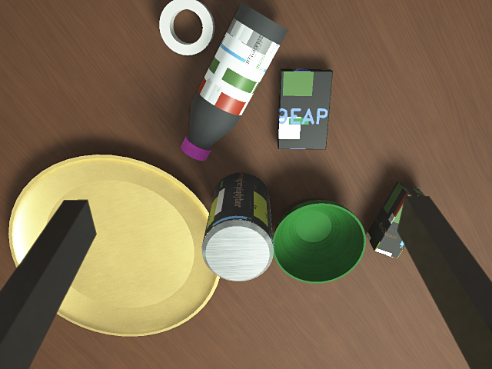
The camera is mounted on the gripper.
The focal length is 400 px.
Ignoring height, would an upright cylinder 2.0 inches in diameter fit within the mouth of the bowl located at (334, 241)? yep
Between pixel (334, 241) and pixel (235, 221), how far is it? 7.1 inches
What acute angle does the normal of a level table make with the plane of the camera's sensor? 67°
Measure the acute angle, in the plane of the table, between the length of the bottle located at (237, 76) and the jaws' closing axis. 61°
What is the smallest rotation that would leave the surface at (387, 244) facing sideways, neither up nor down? 90°
